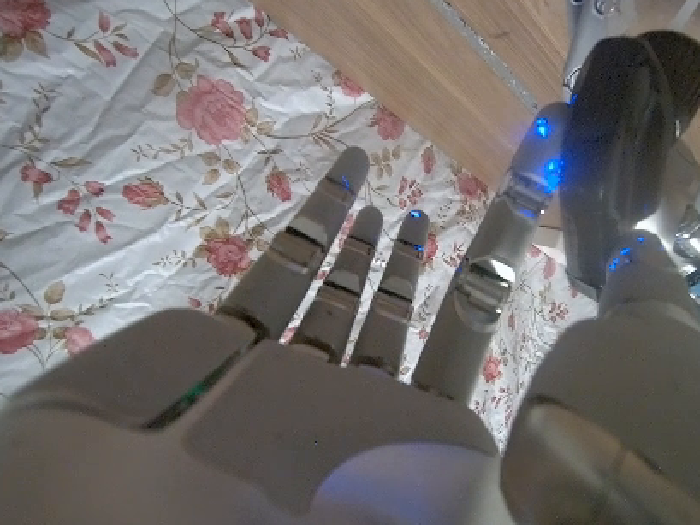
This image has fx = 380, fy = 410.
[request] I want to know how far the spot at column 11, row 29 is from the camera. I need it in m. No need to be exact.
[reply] around 0.45 m
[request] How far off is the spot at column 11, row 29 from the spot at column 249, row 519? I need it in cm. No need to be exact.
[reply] around 57 cm
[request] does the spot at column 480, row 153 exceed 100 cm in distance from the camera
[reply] nope
